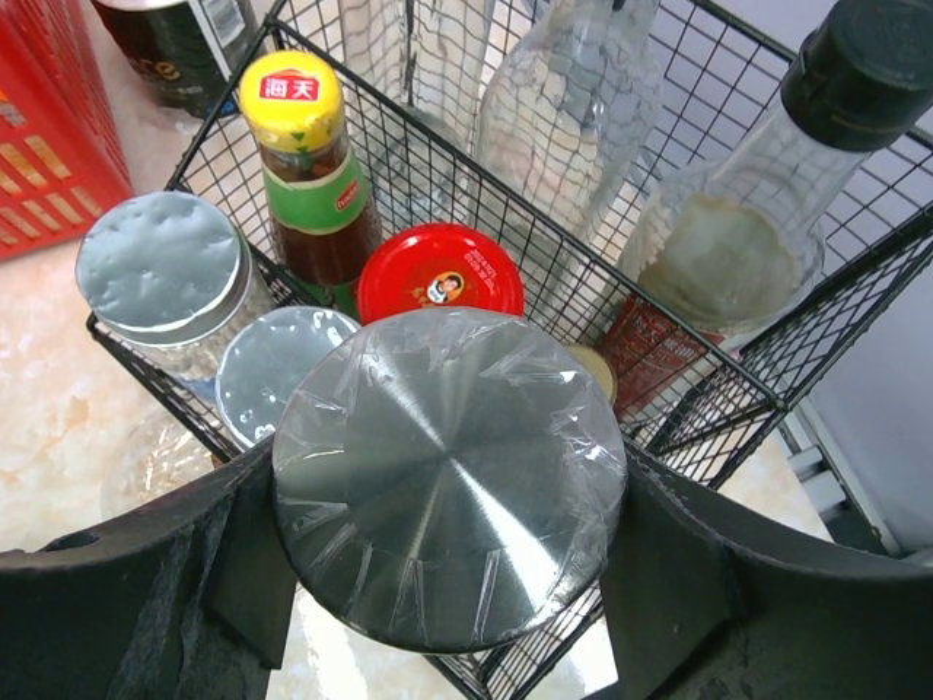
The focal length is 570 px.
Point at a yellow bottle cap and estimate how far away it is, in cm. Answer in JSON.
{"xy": [289, 91], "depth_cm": 18.3}
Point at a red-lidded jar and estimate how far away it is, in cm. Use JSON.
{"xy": [435, 263], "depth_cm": 22.7}
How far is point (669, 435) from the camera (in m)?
0.34
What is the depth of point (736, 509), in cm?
9.0
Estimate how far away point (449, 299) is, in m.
0.22
